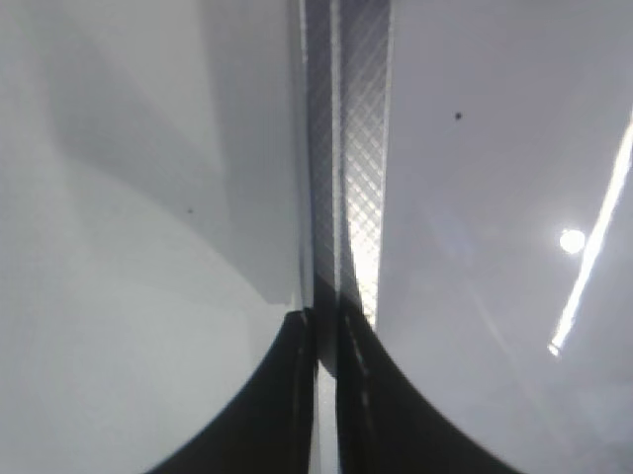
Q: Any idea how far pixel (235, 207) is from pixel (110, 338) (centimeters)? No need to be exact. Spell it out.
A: Five centimetres.
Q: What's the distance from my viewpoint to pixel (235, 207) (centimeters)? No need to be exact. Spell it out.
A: Eleven centimetres.
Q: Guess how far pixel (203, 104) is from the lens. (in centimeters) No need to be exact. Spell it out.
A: Ten centimetres.
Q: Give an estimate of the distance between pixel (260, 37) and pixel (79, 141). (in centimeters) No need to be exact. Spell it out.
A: Four centimetres.
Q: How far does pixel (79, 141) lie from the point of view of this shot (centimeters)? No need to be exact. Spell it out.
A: Ten centimetres.
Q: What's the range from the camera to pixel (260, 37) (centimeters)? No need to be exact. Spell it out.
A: Nine centimetres.
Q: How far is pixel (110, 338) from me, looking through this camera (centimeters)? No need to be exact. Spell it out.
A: Thirteen centimetres.
